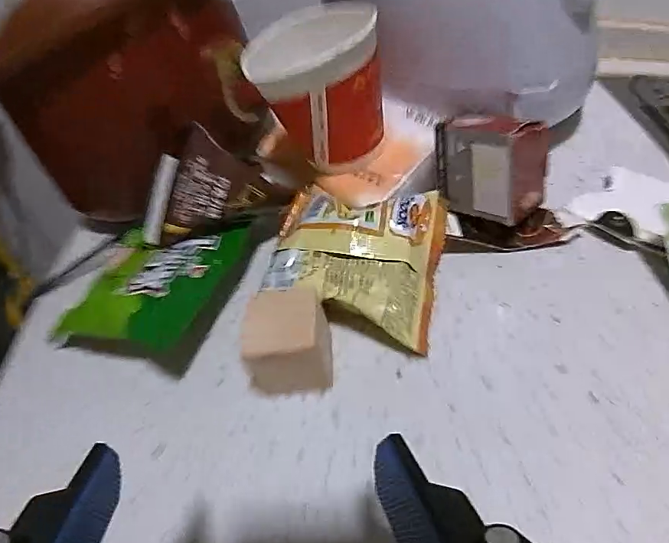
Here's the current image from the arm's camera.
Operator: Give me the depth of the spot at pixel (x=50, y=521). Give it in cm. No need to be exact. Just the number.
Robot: 7
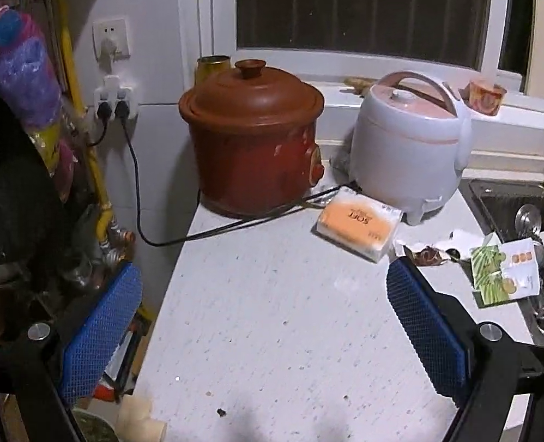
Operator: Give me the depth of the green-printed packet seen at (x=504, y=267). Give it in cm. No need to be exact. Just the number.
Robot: 43
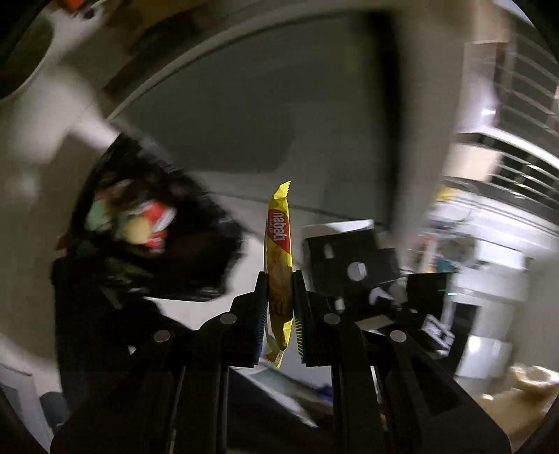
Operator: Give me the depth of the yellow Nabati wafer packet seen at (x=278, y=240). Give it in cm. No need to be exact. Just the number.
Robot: 13
